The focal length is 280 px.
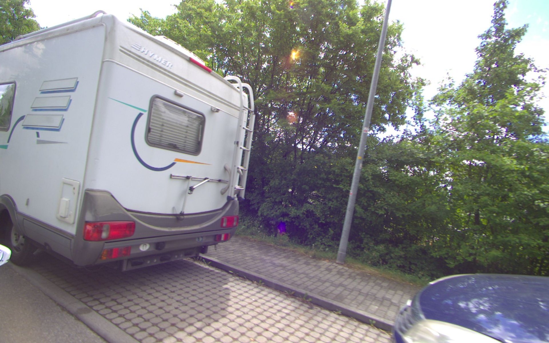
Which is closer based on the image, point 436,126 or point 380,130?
point 436,126

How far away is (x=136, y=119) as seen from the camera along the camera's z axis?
2828 millimetres

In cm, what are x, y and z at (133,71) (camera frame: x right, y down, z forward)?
(-138, -100, 274)

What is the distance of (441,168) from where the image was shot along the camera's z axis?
22.6 feet

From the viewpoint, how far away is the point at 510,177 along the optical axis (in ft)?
17.2

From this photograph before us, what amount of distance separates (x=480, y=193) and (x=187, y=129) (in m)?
5.43

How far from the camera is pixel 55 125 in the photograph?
2.94 metres

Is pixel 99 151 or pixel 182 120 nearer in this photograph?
pixel 99 151

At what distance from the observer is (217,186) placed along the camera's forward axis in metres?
3.98

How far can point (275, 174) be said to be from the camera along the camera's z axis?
771 cm

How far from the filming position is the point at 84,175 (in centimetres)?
256

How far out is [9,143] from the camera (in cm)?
343

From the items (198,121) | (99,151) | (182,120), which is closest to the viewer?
(99,151)

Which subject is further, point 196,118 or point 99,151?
point 196,118

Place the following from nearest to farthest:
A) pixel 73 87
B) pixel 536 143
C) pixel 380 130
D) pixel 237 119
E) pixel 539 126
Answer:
pixel 73 87, pixel 237 119, pixel 536 143, pixel 539 126, pixel 380 130

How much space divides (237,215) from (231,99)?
1653 mm

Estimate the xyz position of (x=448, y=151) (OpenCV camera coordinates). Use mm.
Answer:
(3926, -608, 6417)

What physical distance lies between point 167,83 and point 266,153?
638 centimetres

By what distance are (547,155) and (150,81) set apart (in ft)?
21.5

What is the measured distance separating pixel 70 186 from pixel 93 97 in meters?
0.83

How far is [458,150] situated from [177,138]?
6.27 metres

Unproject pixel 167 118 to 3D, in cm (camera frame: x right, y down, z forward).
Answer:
(-124, -67, 323)

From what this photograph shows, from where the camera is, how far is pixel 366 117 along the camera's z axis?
532 centimetres
